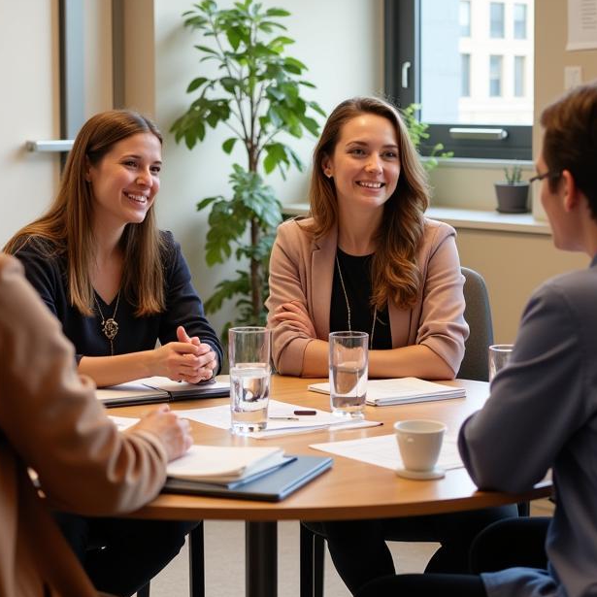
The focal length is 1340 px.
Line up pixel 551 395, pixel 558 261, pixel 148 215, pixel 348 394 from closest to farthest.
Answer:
pixel 551 395 < pixel 348 394 < pixel 148 215 < pixel 558 261

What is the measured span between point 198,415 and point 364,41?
10.8 ft

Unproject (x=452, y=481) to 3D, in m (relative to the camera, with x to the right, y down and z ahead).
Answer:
(0.22, 0.27, 1.95)

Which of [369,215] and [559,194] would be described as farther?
[369,215]

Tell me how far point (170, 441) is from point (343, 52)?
360 cm

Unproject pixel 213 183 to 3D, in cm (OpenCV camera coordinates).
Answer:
(-32, -43, 498)

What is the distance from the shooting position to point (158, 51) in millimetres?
4745

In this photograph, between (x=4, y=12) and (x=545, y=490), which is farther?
(x=4, y=12)

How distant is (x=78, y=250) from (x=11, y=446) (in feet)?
4.09

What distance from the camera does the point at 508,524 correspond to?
238 cm

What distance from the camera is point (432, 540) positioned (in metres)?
2.74

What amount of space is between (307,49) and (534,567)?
320 centimetres

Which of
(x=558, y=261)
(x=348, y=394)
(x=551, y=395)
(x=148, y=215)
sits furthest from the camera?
(x=558, y=261)

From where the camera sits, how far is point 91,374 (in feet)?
8.52

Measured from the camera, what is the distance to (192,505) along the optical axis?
5.90 feet

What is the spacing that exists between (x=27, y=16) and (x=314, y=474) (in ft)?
10.0

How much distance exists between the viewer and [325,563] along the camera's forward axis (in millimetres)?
4239

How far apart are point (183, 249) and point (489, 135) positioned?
1288 mm

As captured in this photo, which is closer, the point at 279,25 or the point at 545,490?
the point at 545,490

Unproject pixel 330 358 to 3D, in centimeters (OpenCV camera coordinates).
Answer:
(6, 10, 233)

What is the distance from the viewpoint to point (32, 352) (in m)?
1.56

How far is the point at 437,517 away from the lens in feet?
8.80

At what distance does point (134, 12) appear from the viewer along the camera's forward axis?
481cm
